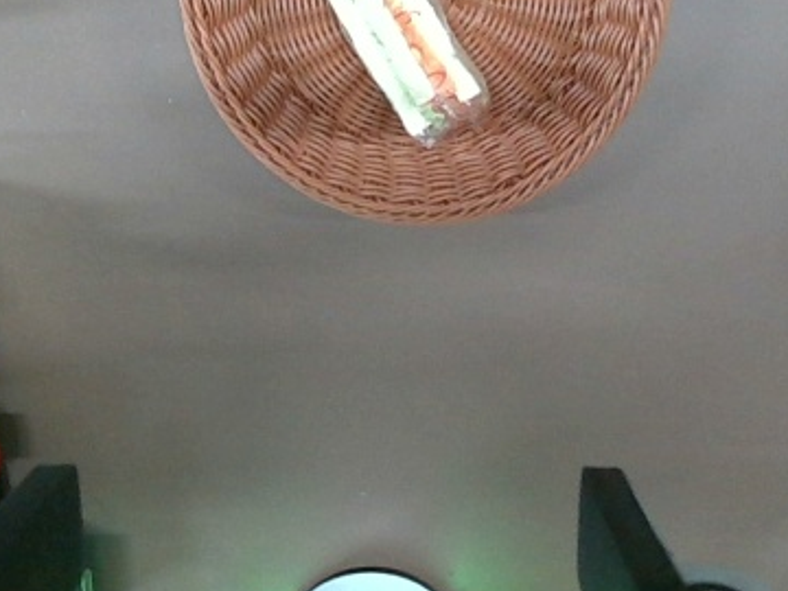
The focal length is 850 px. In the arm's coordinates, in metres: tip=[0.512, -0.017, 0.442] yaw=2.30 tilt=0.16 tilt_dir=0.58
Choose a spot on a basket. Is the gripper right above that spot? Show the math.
Basket: pixel (572, 1)
Going straight down, the gripper lands at: (393, 78)
Error right in the image ~ 0.117 m
Error up in the image ~ 0.052 m
Image right, in the arm's axes = (cos(yaw), sin(yaw)) = (cos(2.30), sin(2.30)) = (-0.666, 0.746)
Image up, in the arm's axes = (-sin(yaw), cos(yaw)) = (-0.746, -0.666)
Move = error right * image right + error up * image up = 0.117 * (-0.666, 0.746) + 0.052 * (-0.746, -0.666) = (-0.117, 0.053) m
Goal = tip + move = (0.512, -0.017) + (-0.117, 0.053) = (0.395, 0.036) m
Length of the move = sqrt((-0.117)**2 + 0.053**2) = 0.128 m
Lined up (within 0.02 m)? 0.128 >= 0.02, so no
